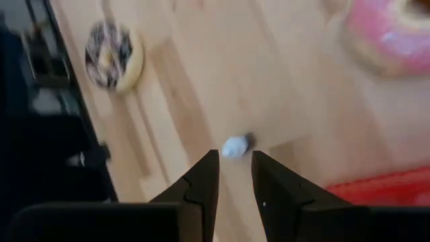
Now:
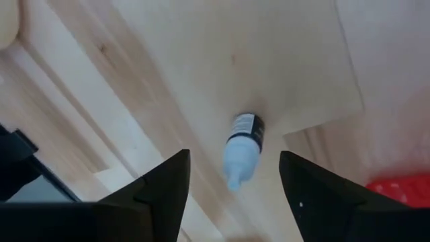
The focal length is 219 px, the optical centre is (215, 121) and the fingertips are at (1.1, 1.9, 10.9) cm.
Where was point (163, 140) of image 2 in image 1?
[194, 149]
